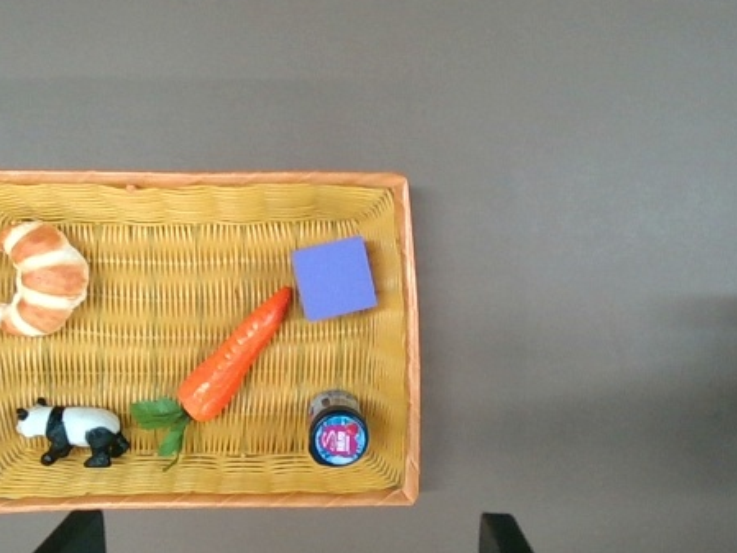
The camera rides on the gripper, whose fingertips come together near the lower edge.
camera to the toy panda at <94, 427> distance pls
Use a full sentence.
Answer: Measured from the camera, the toy panda at <94, 427> is 55.3 centimetres away.
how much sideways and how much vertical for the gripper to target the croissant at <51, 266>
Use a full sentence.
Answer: The in-plane displacement between the gripper axis and the croissant at <51, 266> amounts to 22.4 centimetres left and 6.7 centimetres up.
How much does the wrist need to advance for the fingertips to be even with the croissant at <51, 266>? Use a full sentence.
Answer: Projected onto the approach axis, the distance from the fingertips to the croissant at <51, 266> comes to 37.0 centimetres.
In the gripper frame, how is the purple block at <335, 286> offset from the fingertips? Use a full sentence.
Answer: The hand-frame displacement from the fingertips to the purple block at <335, 286> is 1.3 centimetres right, 5.0 centimetres up and 37.1 centimetres forward.
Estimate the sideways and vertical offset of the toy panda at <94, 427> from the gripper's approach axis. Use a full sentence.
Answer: In the tool frame, pointing the fingers straight at the toy panda at <94, 427> calls for a shift of 19.7 centimetres left and 7.4 centimetres down.
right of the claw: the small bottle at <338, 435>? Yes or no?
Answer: Yes
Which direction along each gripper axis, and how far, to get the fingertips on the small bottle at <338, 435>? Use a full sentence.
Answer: Using the gripper's own axes, the move from the fingertips to the small bottle at <338, 435> is 1.5 centimetres right, 6.9 centimetres down and 34.5 centimetres forward.
